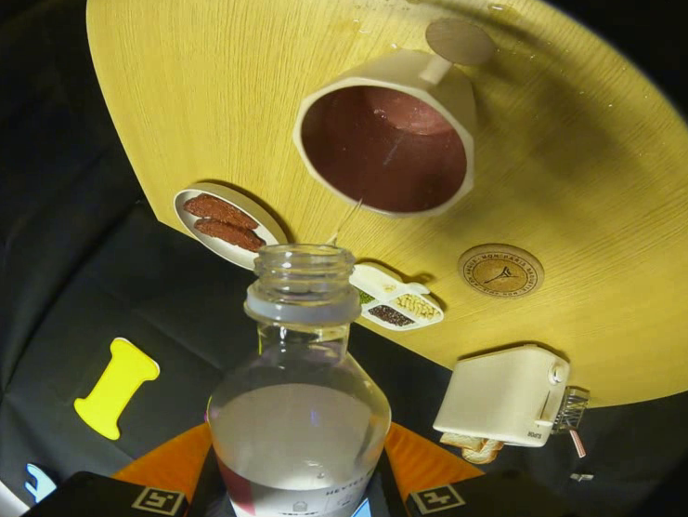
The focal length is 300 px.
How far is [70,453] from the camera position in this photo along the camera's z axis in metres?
0.386

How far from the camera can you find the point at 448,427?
0.448 m

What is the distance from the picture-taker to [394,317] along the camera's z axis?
1.632 ft

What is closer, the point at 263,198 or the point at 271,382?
the point at 271,382

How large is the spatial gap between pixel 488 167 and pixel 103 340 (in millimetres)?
895

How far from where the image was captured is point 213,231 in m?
0.494

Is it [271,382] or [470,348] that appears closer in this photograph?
[271,382]

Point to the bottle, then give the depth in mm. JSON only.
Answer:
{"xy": [298, 416], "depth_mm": 77}

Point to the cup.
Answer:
(386, 132)

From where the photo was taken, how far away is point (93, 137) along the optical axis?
0.585 m

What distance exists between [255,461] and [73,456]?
3.030 ft

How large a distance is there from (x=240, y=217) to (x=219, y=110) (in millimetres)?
193

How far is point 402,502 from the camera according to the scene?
0.062 meters

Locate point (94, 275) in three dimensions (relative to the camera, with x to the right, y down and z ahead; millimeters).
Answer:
(-722, 30, 671)

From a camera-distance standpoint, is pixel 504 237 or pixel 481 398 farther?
pixel 481 398

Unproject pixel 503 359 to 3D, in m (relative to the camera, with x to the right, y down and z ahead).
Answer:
(0.274, 0.178, 0.433)

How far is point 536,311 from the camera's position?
34.0cm

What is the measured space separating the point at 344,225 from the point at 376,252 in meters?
0.057

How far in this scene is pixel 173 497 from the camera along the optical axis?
50 mm
